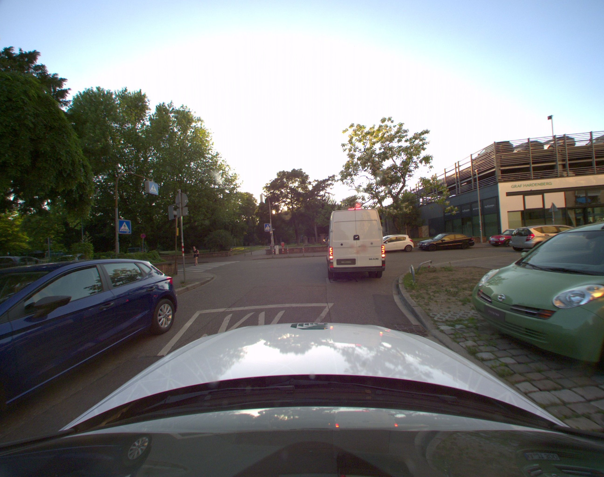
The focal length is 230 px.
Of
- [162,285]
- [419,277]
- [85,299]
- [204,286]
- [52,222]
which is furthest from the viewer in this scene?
[52,222]

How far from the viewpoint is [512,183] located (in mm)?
21656

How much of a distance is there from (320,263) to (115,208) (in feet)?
39.9

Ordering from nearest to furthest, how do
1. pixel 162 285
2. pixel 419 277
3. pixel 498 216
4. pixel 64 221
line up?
pixel 162 285
pixel 419 277
pixel 498 216
pixel 64 221

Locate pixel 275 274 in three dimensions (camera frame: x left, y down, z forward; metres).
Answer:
(1.44, 1.71, 10.59)

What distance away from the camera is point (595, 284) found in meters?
2.41

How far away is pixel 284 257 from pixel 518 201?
22941 millimetres

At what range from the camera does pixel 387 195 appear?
25.0 metres

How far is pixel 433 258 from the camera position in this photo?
13.4 m

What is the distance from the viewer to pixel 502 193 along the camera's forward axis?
21.7 meters

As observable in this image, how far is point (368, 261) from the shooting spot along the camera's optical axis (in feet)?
25.3

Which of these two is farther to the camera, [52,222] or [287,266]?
[52,222]

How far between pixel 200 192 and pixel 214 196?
3.46m

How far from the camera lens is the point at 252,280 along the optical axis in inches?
364

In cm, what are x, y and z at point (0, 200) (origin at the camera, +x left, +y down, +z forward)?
(765, -91, 565)

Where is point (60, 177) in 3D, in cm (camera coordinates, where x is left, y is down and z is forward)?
(609, -145, 560)

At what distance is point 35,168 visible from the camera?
5.21 metres

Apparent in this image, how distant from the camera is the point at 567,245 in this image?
316 centimetres

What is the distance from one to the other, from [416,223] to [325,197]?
35152 millimetres

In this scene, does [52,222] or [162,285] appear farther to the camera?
[52,222]

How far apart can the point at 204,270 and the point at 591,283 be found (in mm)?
16560

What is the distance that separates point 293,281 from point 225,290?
92.0 inches

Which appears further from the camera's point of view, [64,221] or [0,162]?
[64,221]
